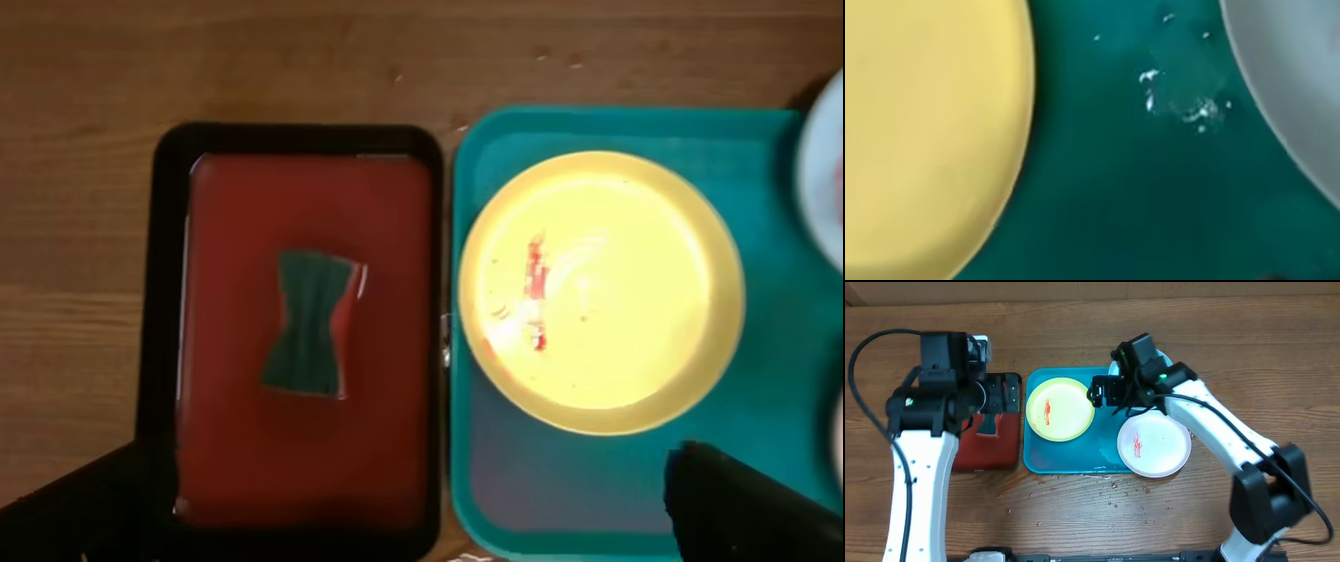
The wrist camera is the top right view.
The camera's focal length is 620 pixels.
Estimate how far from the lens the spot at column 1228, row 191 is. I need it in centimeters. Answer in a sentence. The spot at column 1228, row 191 has a depth from the camera of 19.9 cm.
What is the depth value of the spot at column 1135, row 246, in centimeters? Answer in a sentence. Relative to the camera, the spot at column 1135, row 246 sits at a depth of 20.8 cm.
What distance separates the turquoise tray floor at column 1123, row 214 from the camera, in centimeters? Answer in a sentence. The distance from the camera to the turquoise tray floor at column 1123, row 214 comes out to 20.8 cm.
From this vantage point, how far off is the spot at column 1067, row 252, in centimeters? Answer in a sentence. From the lens, the spot at column 1067, row 252 is about 21.5 cm away.
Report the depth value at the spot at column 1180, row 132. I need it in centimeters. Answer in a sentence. The spot at column 1180, row 132 appears at a camera distance of 20.0 cm.
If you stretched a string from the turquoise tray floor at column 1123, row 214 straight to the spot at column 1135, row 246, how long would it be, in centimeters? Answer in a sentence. The Euclidean distance from the turquoise tray floor at column 1123, row 214 to the spot at column 1135, row 246 measures 1.1 cm.
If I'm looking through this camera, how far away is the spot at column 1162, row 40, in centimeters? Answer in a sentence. From where the picture was taken, the spot at column 1162, row 40 is about 19.7 cm away.
